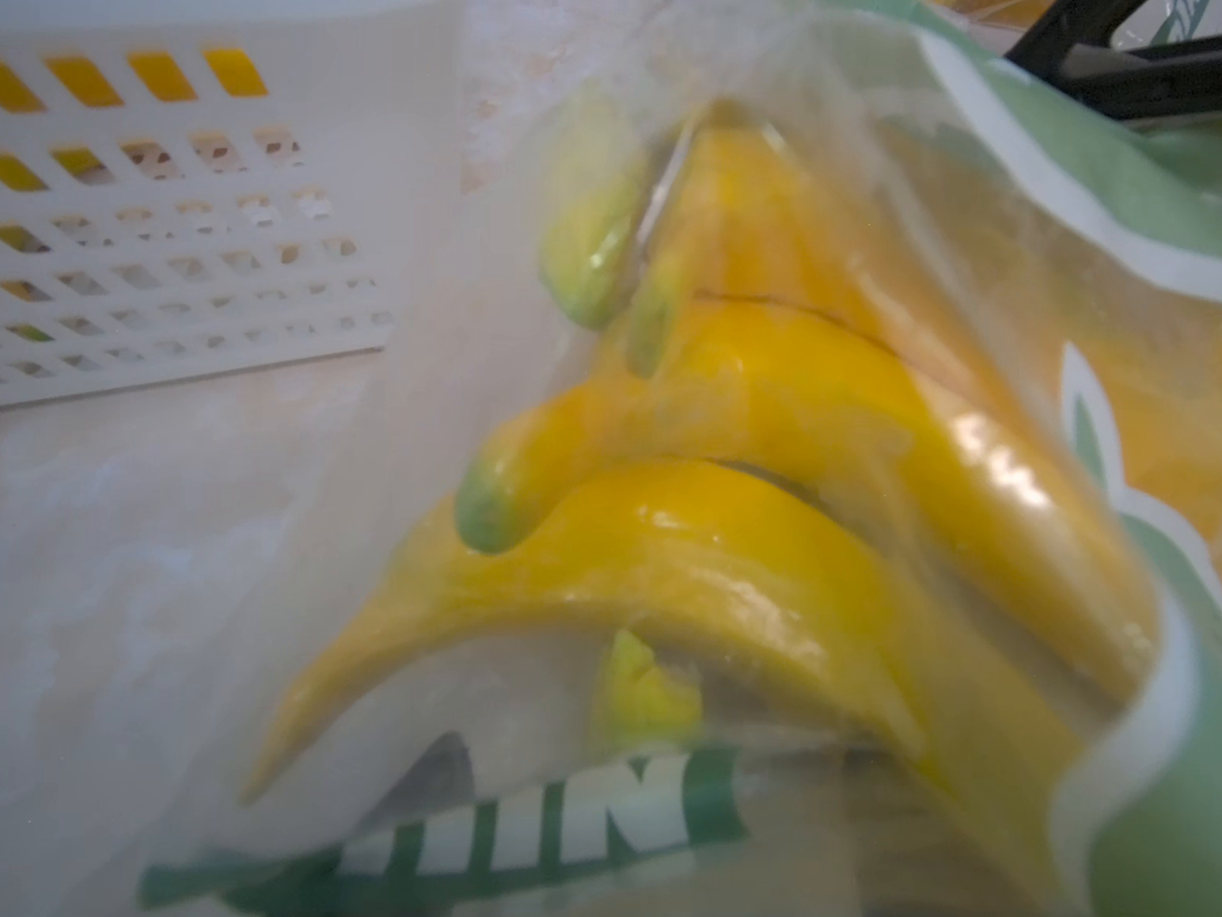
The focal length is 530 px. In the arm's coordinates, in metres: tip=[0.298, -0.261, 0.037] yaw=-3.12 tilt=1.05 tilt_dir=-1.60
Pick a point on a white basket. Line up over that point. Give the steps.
White basket: at (205, 232)
Where the gripper would land: (649, 778)
Offset right in the picture ≈ -0.098 m
Offset up in the picture ≈ 0.088 m
Picture right, in the arm's axes = (cos(yaw), sin(yaw)) = (cos(-3.12), sin(-3.12)) = (-1.000, -0.022)
Picture up, in the arm's axes = (-sin(yaw), cos(yaw)) = (0.022, -1.000)
Move = offset right · picture right + offset up · picture up = -0.098 · (-1.000, -0.022) + 0.088 · (0.022, -1.000) = (0.100, -0.086) m
Goal = tip + move = (0.298, -0.261) + (0.100, -0.086) = (0.398, -0.347) m
Distance to move = √(0.100² + (-0.086)²) = 0.132 m
Lined up to begin with (within 0.02 m)? 0.132 ≥ 0.02, so no
